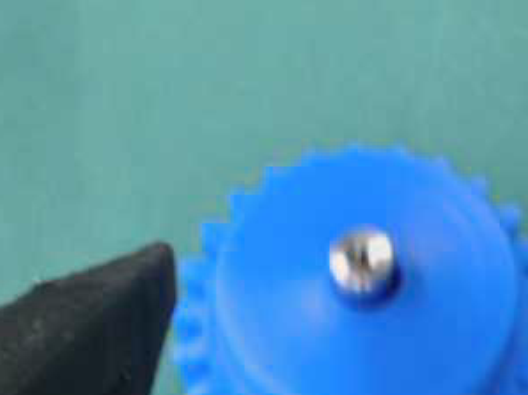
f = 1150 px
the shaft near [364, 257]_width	0.013 metres
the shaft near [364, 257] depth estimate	0.216 metres
